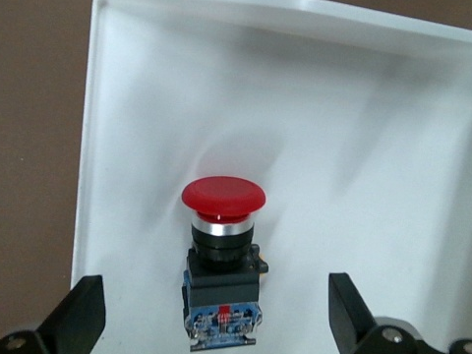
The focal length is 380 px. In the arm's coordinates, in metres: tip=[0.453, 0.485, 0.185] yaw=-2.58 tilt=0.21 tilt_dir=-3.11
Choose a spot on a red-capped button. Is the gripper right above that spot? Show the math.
Red-capped button: at (220, 199)
Going straight down, the gripper lands at: (214, 272)
Offset right in the image: about 0.004 m
Offset up in the image: about 0.034 m
Image right, in the arm's axes = (cos(yaw), sin(yaw)) = (cos(-2.58), sin(-2.58)) = (-0.846, -0.533)
Image up, in the arm's axes = (-sin(yaw), cos(yaw)) = (0.533, -0.846)
Move = offset right * image right + offset up * image up = 0.004 * (-0.846, -0.533) + 0.034 * (0.533, -0.846) = (0.015, -0.031) m
Target = tip + move = (0.453, 0.485) + (0.015, -0.031) = (0.468, 0.454) m
Length of the move = sqrt(0.015^2 + (-0.031)^2) = 0.034 m
Lined up (within 0.02 m)? 0.034 >= 0.02, so no
